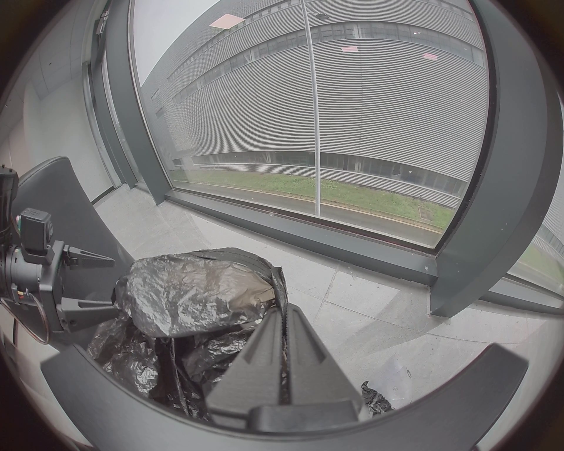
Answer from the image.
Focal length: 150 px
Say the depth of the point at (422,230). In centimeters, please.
30.5 centimeters.
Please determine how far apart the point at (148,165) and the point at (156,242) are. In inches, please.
22.0 inches.
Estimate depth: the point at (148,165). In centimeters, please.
72.8 centimeters.
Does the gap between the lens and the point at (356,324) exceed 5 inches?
Yes.
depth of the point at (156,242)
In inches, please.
22.0 inches.
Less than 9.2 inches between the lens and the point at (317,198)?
No.
